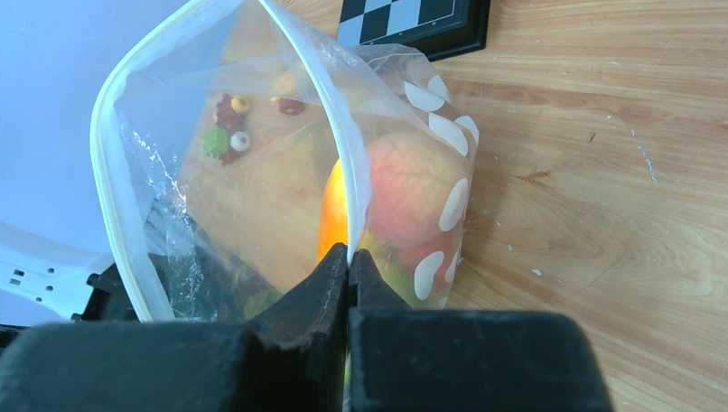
1. Compared to the spot at (583, 194), how much farther from the lens is the spot at (112, 51) (meters)?
Around 0.345m.
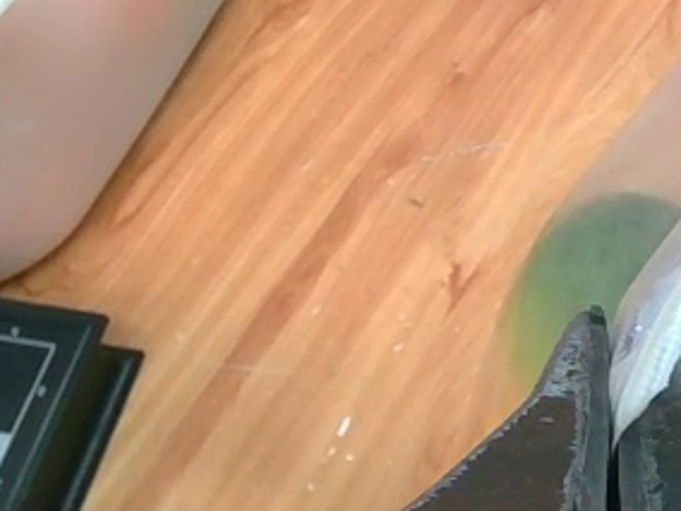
2. Compared to the spot at (567, 505), how much farther from the lens is the spot at (324, 305) (meters)?
Around 0.377m.
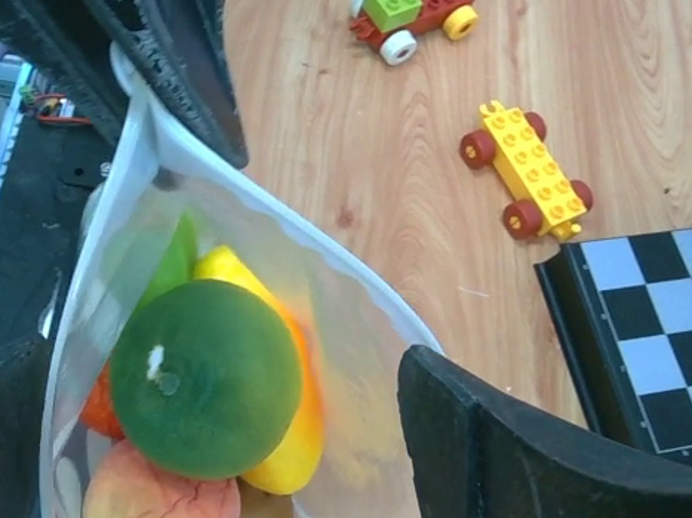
3. Compared to the spot at (160, 125), how much farther from the lens is the spot at (454, 170) (meters)?
Around 0.379m.
